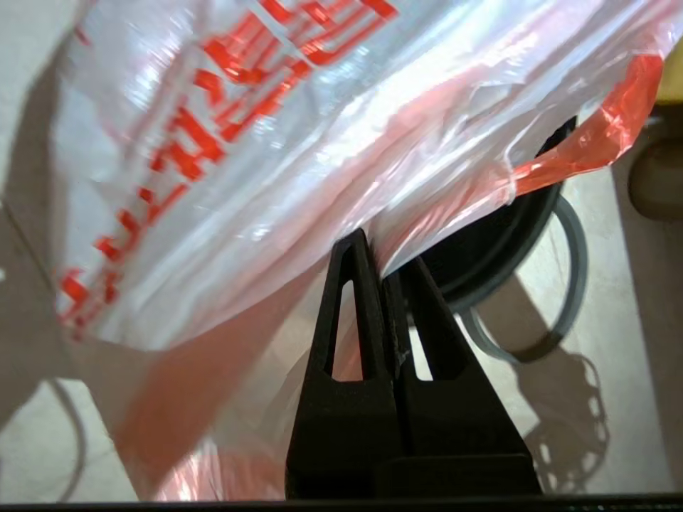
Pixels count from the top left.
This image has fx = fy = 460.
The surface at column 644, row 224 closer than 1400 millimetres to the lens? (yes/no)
yes
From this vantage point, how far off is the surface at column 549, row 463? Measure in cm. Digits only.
73.6
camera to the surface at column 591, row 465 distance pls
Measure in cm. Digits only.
79.4
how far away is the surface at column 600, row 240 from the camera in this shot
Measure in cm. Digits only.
76.1
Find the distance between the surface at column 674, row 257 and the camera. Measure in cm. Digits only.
88.0
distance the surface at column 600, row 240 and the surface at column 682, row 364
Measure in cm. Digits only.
38.9
